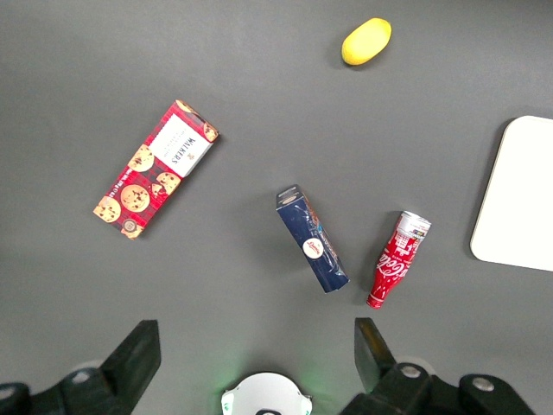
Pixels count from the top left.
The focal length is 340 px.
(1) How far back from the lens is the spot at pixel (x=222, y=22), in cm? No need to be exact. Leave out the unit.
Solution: 48
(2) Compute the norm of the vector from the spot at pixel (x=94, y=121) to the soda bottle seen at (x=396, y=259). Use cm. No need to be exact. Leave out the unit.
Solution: 52
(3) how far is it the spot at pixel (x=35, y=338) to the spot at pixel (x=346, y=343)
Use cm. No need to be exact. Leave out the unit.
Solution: 58
